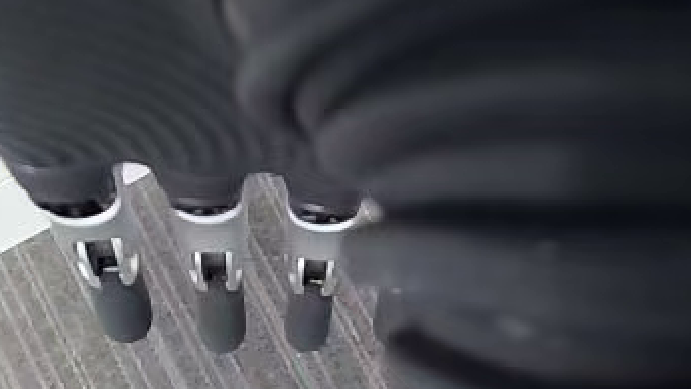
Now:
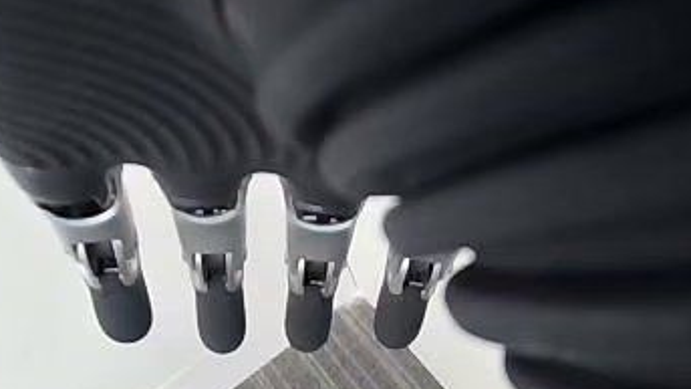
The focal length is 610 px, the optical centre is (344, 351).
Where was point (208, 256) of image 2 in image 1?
on the gripper
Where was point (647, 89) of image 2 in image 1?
on the gripper
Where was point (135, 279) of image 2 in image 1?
on the gripper
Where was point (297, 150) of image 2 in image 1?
on the gripper
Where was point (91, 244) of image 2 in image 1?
on the gripper
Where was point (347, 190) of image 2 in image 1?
on the gripper
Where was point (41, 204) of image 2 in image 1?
on the gripper
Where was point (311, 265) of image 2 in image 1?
on the gripper
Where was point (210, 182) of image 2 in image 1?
on the gripper
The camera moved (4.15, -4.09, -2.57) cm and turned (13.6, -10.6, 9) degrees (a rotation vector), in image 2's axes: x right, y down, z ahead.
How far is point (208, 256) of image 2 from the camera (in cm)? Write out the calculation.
In image 1: it moves with the camera, so can't triangulate
Depth by eye ≈ 15.2 cm
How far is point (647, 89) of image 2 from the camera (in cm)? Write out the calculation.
In image 1: it moves with the camera, so can't triangulate
Depth by eye ≈ 5.6 cm
